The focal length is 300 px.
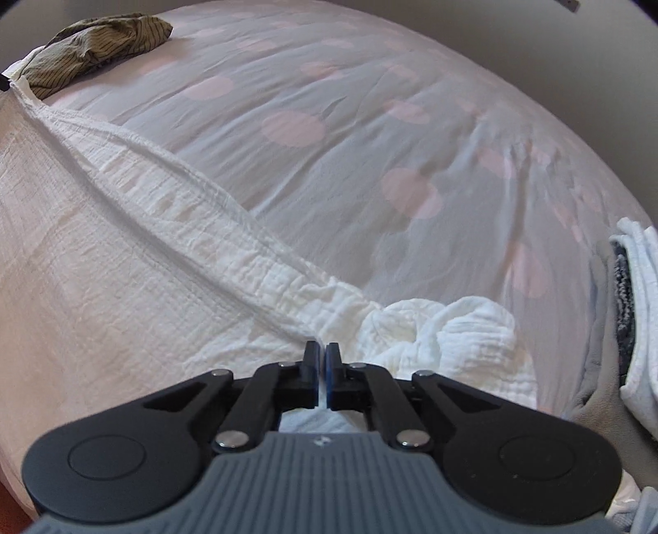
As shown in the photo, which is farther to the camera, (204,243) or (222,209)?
(222,209)

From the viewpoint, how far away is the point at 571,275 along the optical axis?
29.5cm

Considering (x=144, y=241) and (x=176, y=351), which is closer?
(x=176, y=351)

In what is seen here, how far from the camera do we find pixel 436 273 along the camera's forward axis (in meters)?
0.254

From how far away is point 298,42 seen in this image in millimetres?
468

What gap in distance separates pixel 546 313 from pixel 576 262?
13.3 centimetres

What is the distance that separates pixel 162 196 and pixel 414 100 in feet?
1.308

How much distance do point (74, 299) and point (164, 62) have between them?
42.6 centimetres

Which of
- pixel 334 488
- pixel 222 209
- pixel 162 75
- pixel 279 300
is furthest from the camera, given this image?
pixel 162 75

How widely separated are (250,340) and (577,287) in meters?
0.375

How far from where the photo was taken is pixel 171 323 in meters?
0.180

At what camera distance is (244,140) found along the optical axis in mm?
290

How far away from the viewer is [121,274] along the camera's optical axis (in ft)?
0.617

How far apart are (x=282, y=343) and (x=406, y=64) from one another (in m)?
0.612

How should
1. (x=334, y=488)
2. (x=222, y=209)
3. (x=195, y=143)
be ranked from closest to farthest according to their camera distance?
(x=334, y=488)
(x=222, y=209)
(x=195, y=143)

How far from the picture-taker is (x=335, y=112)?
347 mm

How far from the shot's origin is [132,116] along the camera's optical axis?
0.287 m

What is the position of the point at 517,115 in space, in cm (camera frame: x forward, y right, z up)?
(53.8, 44.8, 37.3)

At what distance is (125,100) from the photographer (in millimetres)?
302

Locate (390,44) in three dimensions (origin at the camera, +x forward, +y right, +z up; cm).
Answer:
(57.4, 15.9, 55.7)

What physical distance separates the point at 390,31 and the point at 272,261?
2.817ft

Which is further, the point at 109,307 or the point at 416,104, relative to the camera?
the point at 416,104

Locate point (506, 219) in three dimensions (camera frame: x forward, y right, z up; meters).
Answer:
(0.311, 0.213, 0.066)
